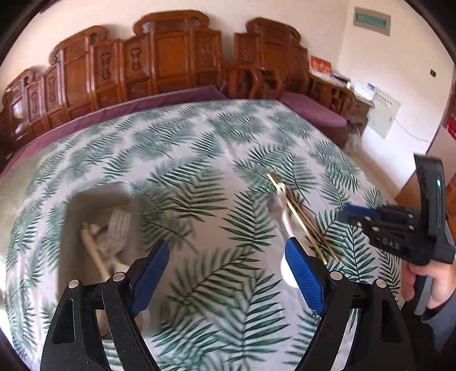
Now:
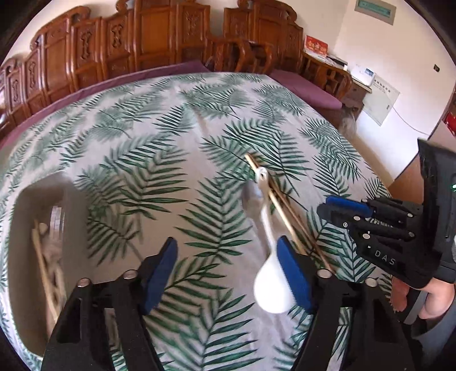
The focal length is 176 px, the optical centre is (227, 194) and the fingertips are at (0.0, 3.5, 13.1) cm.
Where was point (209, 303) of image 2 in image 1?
[249, 280]
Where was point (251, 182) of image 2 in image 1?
[274, 194]
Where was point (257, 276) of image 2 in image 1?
[281, 261]
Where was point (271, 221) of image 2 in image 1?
[290, 222]
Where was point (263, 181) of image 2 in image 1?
[282, 193]
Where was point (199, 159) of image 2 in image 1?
[232, 177]
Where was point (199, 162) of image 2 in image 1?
[233, 179]
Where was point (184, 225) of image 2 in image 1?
[227, 225]
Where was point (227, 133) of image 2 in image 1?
[251, 156]
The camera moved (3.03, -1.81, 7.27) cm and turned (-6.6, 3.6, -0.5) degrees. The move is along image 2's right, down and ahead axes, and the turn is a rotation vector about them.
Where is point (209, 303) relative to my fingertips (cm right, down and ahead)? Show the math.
Same point in image 1: (249, 280)
Lens distortion: too large to triangulate
Depth by eye ≈ 14.3 cm
Right of the camera ≈ -1.7 cm
Down from the camera ≈ 10.3 cm
From the fingertips = (right, down, depth) − fingertips = (-1.7, 10.3, 14.3) − (0.0, 3.5, 13.1) = (-1.7, 6.8, 1.2) cm
Between the fingers? no
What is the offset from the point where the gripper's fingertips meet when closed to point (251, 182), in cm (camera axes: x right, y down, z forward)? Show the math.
Same point in image 1: (274, 194)
Lens distortion: too large to triangulate
Depth by eye ≈ 20.6 cm
Right of the camera = (x − centre x) × depth ÷ focal length = (251 − 227) × 20.6 ÷ 176 = 2.8 cm
Down from the camera = (y − centre y) × depth ÷ focal length = (182 − 194) × 20.6 ÷ 176 = -1.4 cm
From the fingertips = (right, down, depth) − fingertips = (2.8, -1.4, 20.6) − (0.0, 3.5, 13.1) = (2.8, -4.9, 7.5) cm
Between the fingers? no
